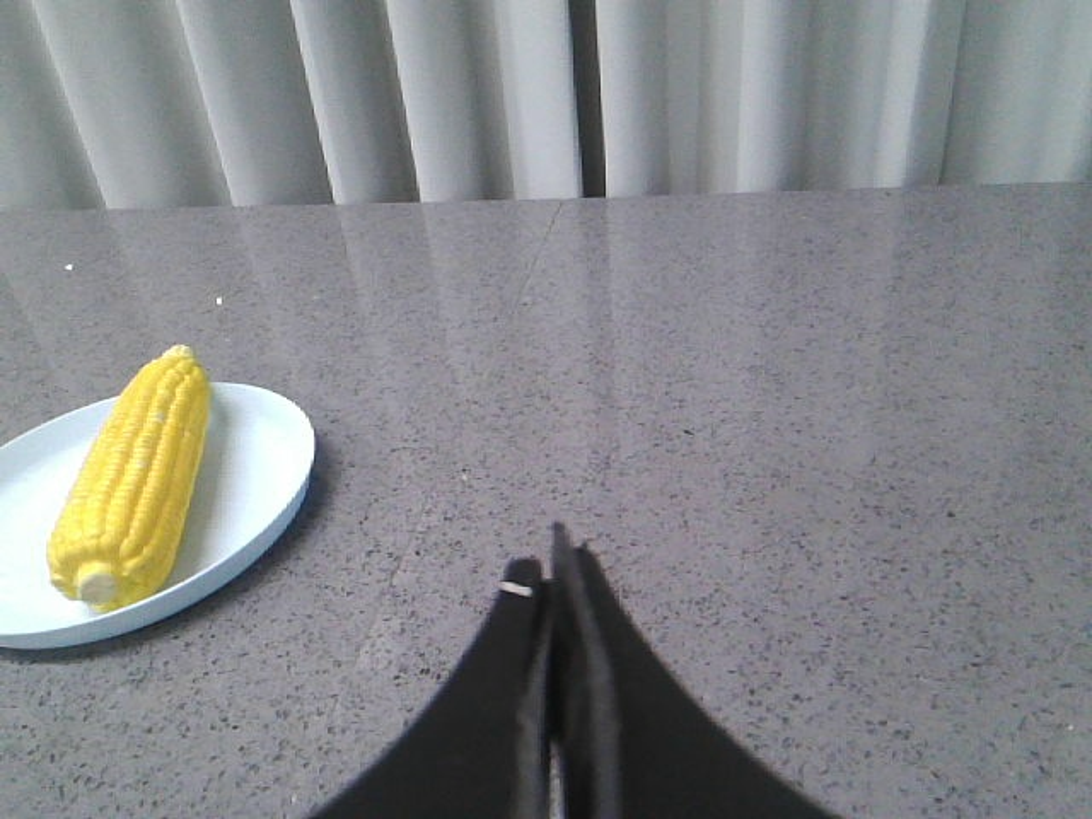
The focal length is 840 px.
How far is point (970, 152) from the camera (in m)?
0.694
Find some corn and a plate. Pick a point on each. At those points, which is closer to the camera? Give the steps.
Corn: pixel (135, 476), depth ≈ 37.2 cm
Plate: pixel (258, 463), depth ≈ 44.0 cm
Comparison: 37.2 < 44.0
Answer: corn
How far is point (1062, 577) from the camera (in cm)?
33.1
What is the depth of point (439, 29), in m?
0.717
